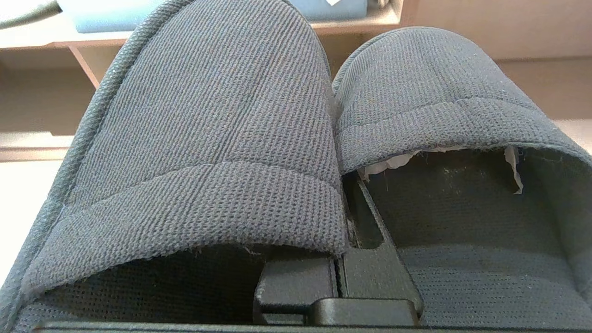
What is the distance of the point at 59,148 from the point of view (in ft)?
3.230

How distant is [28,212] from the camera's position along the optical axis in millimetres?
895
